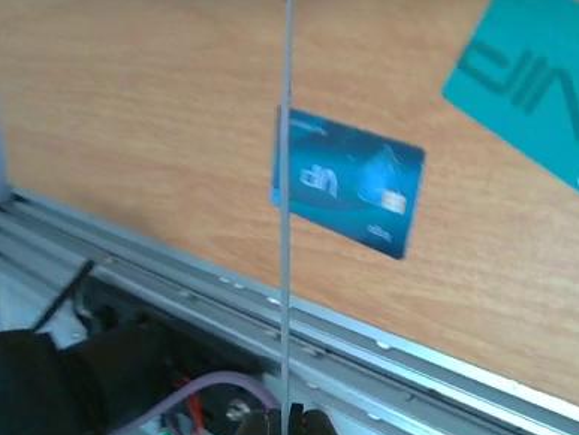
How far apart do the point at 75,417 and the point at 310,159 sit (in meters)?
0.198

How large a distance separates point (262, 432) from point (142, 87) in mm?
326

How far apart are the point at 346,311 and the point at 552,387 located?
0.340 feet

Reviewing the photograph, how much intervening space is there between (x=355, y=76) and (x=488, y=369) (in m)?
0.142

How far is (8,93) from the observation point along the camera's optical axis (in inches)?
19.95

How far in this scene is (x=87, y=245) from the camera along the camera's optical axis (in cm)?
47.8

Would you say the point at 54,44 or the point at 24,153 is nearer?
the point at 54,44

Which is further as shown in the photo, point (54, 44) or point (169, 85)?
point (54, 44)

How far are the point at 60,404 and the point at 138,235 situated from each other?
133 millimetres

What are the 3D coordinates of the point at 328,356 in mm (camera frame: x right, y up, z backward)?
(22, -79, -332)

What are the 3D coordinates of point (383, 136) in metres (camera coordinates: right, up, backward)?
(0.042, 0.036, -0.263)

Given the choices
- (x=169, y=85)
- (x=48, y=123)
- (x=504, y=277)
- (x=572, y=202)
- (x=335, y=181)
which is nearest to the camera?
(x=572, y=202)

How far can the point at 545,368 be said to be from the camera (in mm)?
237

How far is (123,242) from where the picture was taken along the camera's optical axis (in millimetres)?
438

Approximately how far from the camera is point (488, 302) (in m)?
0.247

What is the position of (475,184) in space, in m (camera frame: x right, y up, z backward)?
(0.075, 0.013, -0.239)

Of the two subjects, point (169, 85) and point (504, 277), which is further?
point (169, 85)

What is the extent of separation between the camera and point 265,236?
331mm

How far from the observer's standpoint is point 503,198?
0.233m

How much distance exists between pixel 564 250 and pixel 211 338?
22.8 centimetres

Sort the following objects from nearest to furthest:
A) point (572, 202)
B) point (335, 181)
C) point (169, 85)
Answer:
point (572, 202) → point (335, 181) → point (169, 85)

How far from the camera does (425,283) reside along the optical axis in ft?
0.875

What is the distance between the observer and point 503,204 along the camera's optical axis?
233mm
